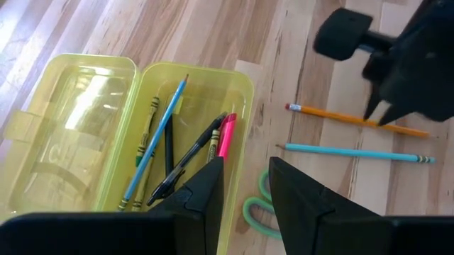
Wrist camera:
Would pushing the black pen at column 167, row 183 to the right, as seen from the camera, move it toward the green-handled scissors?
a. yes b. no
a.
Suppose someone mistakenly exchanged the positions of the green-handled scissors and the black pen at column 167, row 183. Would the green-handled scissors end up on the left or right of the black pen at column 167, row 183 from this camera's view?
a. right b. left
b.
